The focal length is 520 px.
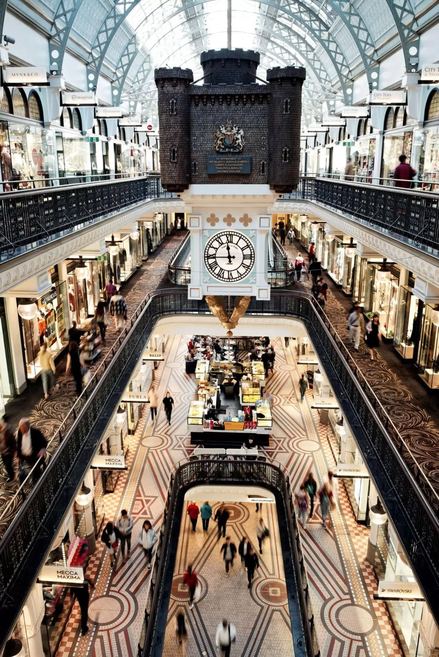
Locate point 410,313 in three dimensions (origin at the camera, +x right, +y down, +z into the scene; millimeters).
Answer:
(5155, -404, 13906)

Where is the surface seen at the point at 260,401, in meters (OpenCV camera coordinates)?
(1.62, 2.85, 20.17)

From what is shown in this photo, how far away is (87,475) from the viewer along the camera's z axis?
12.6 m

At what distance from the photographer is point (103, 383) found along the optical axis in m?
10.8

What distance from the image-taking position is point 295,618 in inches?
414

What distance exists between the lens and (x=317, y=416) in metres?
21.2

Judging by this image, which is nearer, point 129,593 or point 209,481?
point 129,593

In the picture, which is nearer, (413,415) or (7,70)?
(413,415)

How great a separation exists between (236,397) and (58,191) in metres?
14.1

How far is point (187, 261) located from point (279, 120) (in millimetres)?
14155

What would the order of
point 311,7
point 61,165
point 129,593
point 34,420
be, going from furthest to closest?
1. point 311,7
2. point 61,165
3. point 129,593
4. point 34,420

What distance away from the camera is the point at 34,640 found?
9242 mm

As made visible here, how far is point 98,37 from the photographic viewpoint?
74.4 feet

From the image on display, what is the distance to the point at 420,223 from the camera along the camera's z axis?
907 cm

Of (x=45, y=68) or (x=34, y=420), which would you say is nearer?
(x=34, y=420)

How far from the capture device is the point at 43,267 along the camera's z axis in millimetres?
8984

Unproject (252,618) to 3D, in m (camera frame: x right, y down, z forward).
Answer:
(0.75, 6.63, 11.79)

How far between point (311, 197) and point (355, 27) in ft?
21.9

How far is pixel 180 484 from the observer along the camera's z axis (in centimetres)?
1568

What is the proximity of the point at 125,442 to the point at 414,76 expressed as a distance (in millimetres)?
15055

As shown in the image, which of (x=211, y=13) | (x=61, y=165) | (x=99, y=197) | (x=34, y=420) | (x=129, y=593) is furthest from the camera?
(x=211, y=13)

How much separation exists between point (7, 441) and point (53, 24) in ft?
49.2

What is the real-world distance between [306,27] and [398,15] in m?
12.8
